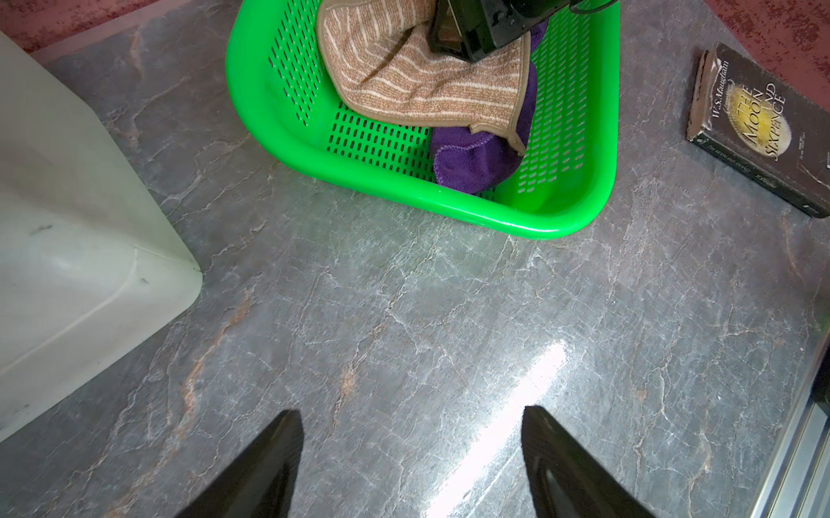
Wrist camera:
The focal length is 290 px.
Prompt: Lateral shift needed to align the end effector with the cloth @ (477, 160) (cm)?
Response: 6.3 cm right.

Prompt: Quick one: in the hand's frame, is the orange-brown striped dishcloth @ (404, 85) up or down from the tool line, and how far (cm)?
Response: 10.0 cm up.

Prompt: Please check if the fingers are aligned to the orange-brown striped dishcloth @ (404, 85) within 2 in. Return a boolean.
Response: False

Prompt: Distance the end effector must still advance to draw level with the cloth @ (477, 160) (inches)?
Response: 9.0 in.

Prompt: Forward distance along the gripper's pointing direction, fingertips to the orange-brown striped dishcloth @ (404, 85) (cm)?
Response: 26.2 cm.

